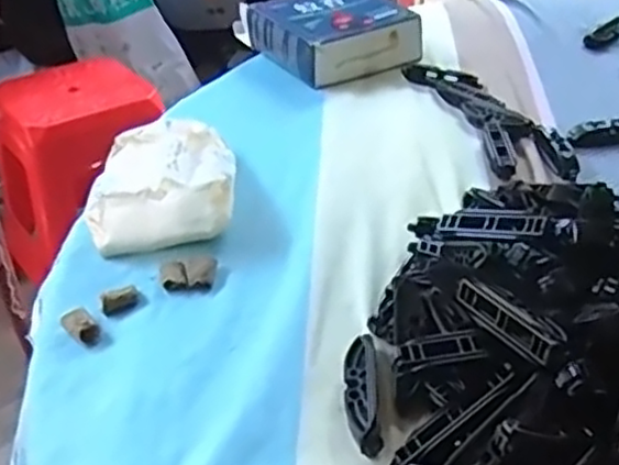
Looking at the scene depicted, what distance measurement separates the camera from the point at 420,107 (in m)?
0.745

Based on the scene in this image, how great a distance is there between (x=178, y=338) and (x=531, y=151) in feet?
1.159

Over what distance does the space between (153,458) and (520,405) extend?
0.193 metres

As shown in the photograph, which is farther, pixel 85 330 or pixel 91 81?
pixel 91 81

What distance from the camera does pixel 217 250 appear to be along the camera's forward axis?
560 mm

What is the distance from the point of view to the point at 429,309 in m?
0.445

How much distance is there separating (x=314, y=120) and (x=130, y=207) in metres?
0.242

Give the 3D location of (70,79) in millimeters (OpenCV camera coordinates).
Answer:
(-536, -344, 1729)

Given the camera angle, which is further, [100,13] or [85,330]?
[100,13]

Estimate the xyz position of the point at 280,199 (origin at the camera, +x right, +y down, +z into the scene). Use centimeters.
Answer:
(-2.3, -2.7, 61.8)

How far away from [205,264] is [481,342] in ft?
0.688

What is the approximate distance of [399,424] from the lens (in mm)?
423

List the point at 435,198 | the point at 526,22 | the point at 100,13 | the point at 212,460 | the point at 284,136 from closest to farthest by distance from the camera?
the point at 212,460 → the point at 435,198 → the point at 284,136 → the point at 526,22 → the point at 100,13

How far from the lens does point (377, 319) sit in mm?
472

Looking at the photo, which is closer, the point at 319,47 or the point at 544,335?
the point at 544,335

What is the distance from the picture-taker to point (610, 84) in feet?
2.603

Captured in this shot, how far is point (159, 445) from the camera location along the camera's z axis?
41.7 centimetres

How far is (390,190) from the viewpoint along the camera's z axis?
0.615m

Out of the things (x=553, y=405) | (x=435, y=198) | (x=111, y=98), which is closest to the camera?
(x=553, y=405)

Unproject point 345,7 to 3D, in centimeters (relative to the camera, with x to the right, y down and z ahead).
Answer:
(4.1, -25.2, 84.4)

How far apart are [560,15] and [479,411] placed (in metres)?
0.711

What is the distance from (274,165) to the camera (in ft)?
2.163
